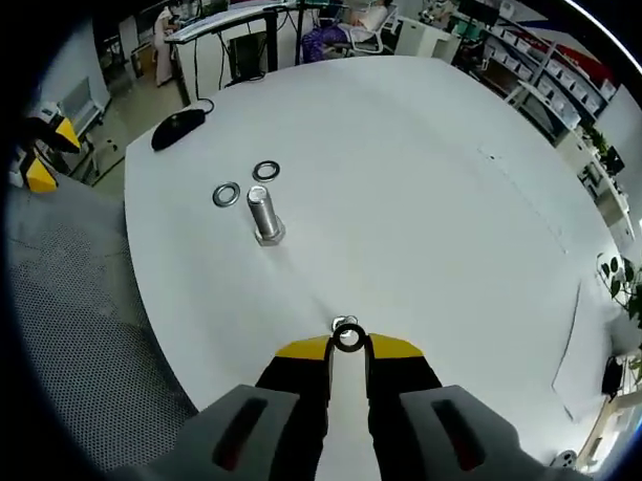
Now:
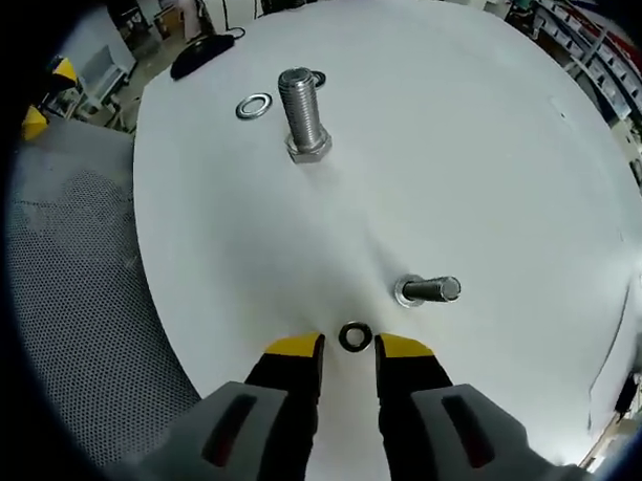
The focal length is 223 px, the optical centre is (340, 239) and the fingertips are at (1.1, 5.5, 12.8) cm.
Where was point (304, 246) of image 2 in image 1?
[271, 306]
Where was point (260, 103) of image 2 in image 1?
[231, 192]
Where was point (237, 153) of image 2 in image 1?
[214, 236]
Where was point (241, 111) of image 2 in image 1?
[217, 198]
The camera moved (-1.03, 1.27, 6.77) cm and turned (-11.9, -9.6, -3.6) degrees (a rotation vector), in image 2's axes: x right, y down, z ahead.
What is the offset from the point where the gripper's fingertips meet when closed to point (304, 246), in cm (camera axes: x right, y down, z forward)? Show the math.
Same point in image 1: (271, 306)
Lens distortion: small
Corrected for the turn = (271, 306) rotated by (11.9, 9.6, 3.6) degrees = (310, 253)
Parallax in y = 253 - 246 = 7 px, too small to triangulate
Depth by eye ~ 13.6 cm
Right of the camera = (x - centre x) * depth / focal length = (304 - 340) * 13.6 / 223 = -2.2 cm
Down from the camera = (y - centre y) * depth / focal length = (246 - 239) * 13.6 / 223 = 0.4 cm
From the fingertips = (right, down, depth) - fingertips = (-2.2, 0.4, 13.6) - (1.1, 5.5, 12.8) = (-3.3, -5.1, 0.8) cm
Is that point where the fingertips would close? no
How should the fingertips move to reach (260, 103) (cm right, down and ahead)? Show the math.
Same point in image 1: (231, 192)
Lens distortion: too large to triangulate
Depth by eye ~ 16.9 cm
Right of the camera ~ -7.4 cm
Down from the camera ~ -12.8 cm
From the fingertips = (right, down, depth) - fingertips = (-7.4, -12.8, 16.9) - (1.1, 5.5, 12.8) = (-8.5, -18.3, 4.1) cm
Is that point where the fingertips would close? no
